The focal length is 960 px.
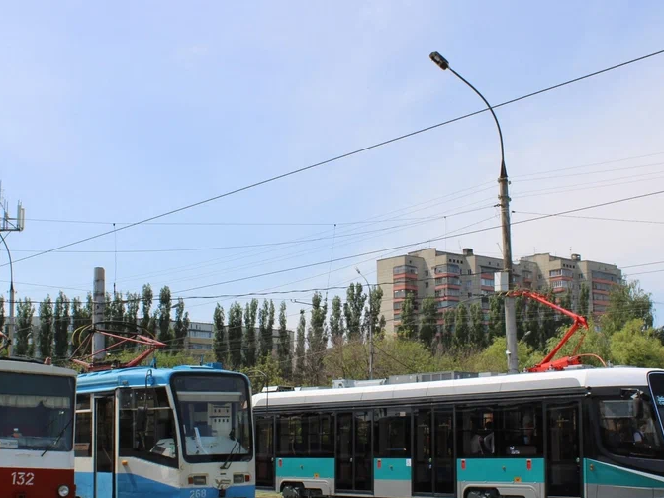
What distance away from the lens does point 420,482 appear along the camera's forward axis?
2283 cm

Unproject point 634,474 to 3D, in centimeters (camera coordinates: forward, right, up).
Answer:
(1960, 620, -463)

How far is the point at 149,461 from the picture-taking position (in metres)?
16.4

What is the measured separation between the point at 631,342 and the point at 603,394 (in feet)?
133

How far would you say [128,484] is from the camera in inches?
654

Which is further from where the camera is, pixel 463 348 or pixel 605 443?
pixel 463 348

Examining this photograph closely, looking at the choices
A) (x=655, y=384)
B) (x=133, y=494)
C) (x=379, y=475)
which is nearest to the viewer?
(x=133, y=494)

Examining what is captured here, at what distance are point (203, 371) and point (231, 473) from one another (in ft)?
6.09

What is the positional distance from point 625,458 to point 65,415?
11410 mm

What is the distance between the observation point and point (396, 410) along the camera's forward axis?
77.2ft

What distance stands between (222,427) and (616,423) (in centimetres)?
841

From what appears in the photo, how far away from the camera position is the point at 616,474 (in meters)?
19.8

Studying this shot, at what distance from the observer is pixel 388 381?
24.6 metres

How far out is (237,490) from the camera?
16.7 meters

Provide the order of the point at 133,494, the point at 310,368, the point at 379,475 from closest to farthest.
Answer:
the point at 133,494, the point at 379,475, the point at 310,368

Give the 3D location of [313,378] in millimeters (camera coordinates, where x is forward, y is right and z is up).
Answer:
(66468, -1311, -9042)

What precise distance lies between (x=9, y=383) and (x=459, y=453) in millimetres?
11243

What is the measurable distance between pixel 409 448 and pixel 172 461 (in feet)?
27.9

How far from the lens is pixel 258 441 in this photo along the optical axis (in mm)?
27032

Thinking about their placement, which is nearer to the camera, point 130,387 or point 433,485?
point 130,387

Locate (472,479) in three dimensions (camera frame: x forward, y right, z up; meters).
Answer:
(21.77, 3.21, -5.27)

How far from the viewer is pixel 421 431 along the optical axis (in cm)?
2299

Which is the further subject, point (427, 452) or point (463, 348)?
point (463, 348)
